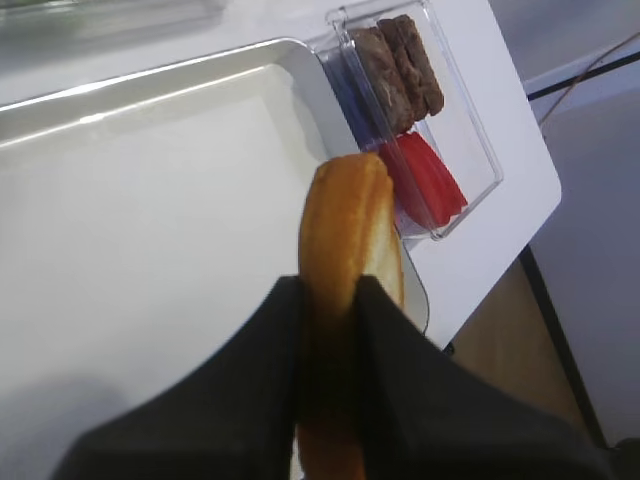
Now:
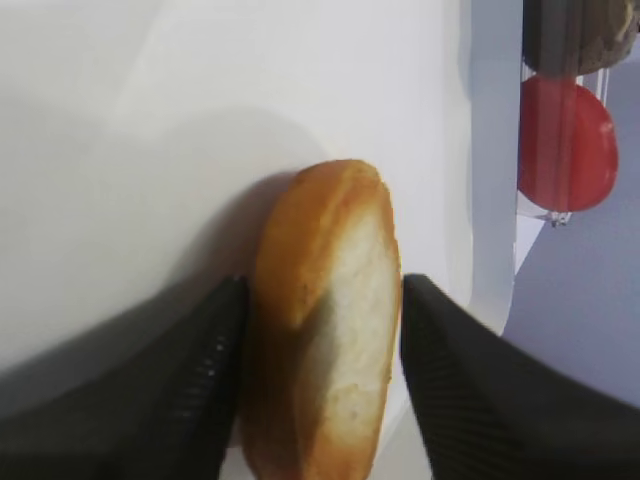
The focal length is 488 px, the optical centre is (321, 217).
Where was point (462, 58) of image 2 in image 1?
[312, 145]
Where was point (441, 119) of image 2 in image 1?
[299, 187]
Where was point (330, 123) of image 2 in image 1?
[176, 204]
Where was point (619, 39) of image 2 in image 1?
[391, 104]
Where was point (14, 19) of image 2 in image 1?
out of view
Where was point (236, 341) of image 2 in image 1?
on the gripper
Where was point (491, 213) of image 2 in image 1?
hidden
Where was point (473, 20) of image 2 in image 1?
[316, 120]
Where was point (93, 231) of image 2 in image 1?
[19, 269]
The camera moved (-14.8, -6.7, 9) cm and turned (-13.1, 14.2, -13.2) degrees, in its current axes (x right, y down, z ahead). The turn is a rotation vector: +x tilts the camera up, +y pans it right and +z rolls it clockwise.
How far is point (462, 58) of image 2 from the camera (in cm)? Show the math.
In image 1: (312, 145)
Lens distortion: small
With the camera's turn undone = (312, 145) rotated by (13.1, -14.2, 13.2) degrees = (216, 6)
Parallax in x = 216 - 462 = -246 px
Pixels from centre = 216 - 321 = -105 px
Depth = (focal length * move right - pixels from centre * move ahead) / parallax = (488 * (-14.8) - (-105) * 9) / (-246) = (-7222.4 - (-945)) / (-246) = -6277.4 / (-246) = 25.5 cm
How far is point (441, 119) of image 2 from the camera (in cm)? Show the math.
In image 1: (299, 187)
Lens distortion: small
With the camera's turn undone = (299, 187) rotated by (13.1, -14.2, 13.2) degrees = (193, 49)
Parallax in x = 193 - 441 = -248 px
Pixels from centre = 193 - 321 = -128 px
Depth = (focal length * move right - pixels from centre * move ahead) / parallax = (488 * (-14.8) - (-128) * 9) / (-248) = (-7222.4 - (-1152)) / (-248) = -6070.4 / (-248) = 24.5 cm
